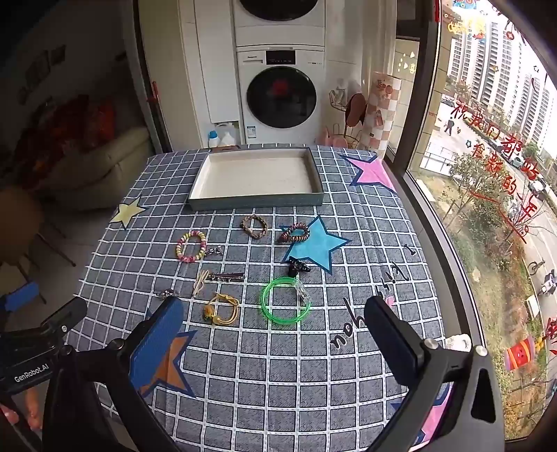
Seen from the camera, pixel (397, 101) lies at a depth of 84.2 cm.
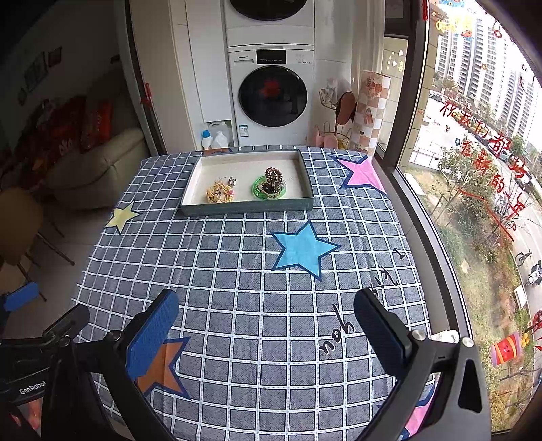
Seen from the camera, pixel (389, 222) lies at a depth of 42.1 cm.
